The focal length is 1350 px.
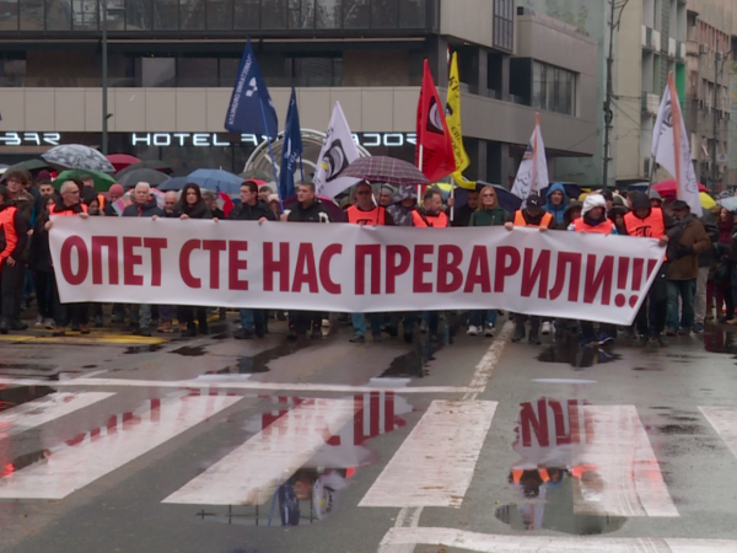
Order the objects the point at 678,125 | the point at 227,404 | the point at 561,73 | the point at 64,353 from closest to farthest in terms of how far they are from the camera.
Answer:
the point at 227,404
the point at 64,353
the point at 678,125
the point at 561,73

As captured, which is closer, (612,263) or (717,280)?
(612,263)

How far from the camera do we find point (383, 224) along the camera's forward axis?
16.0 m

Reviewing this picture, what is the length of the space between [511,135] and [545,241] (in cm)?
4269

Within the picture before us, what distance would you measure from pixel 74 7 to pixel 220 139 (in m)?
7.28

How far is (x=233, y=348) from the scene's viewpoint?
1476 centimetres

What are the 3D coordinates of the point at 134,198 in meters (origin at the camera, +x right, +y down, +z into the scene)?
(-2.91, -0.97, 16.83)

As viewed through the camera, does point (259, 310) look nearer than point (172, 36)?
Yes

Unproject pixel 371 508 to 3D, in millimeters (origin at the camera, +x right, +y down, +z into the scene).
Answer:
(16, 1183, 6919)

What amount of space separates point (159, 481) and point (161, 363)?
5.79 m

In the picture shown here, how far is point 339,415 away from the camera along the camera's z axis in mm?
10045

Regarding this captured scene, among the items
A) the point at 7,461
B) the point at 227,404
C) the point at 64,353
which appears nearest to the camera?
the point at 7,461

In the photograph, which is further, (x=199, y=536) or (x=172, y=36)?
(x=172, y=36)

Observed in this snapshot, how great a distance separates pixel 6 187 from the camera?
15912 millimetres

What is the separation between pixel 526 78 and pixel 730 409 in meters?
51.6

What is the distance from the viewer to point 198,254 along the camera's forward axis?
15.7m

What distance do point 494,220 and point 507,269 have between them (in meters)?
0.81

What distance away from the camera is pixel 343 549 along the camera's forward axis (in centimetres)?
610

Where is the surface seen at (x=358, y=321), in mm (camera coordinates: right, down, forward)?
(-122, 523, 15789)

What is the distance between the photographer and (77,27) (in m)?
50.6

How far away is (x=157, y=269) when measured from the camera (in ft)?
51.8

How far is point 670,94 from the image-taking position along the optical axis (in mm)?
17093

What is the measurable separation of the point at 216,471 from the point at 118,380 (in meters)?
4.29
